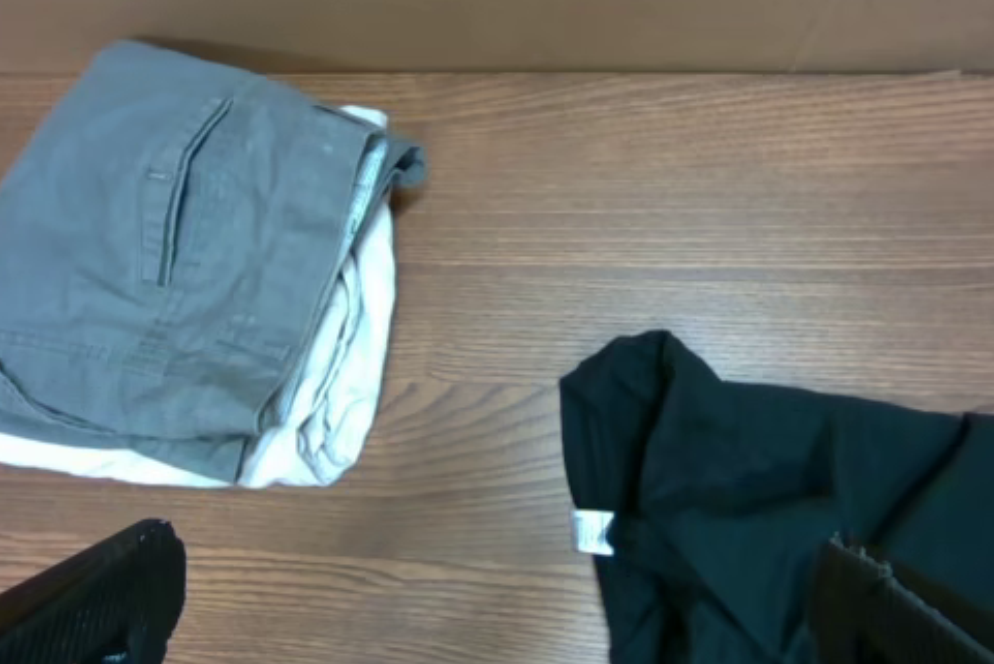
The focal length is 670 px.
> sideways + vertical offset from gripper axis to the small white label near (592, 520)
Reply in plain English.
Go 60 millimeters to the right and 239 millimeters down.
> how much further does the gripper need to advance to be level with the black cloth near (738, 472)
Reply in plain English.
The black cloth near (738, 472) is 275 millimeters ahead.
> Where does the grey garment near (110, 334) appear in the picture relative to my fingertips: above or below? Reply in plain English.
The grey garment near (110, 334) appears above the fingertips in the picture.
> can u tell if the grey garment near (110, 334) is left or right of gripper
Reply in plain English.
Left, I think.
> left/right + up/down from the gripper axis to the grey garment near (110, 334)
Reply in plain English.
To center the grey garment near (110, 334) on the tool axis, the gripper moves 230 millimeters to the left and 107 millimeters down.
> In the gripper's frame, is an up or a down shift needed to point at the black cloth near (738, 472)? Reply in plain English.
In the end effector's frame, the vertical direction toward the black cloth near (738, 472) is down.
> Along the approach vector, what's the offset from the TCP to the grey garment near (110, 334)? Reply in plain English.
It's 279 millimeters.
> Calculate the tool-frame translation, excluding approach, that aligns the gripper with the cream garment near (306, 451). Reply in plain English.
The in-plane displacement from the gripper axis to the cream garment near (306, 451) amounts to 129 millimeters to the left and 202 millimeters down.
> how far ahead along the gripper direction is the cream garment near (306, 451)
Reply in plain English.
292 millimeters in the pointing direction.
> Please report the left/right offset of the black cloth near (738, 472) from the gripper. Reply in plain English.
Looks like 153 millimeters to the right.
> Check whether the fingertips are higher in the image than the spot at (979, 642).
Yes.
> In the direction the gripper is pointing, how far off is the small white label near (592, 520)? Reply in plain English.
Approximately 269 millimeters.
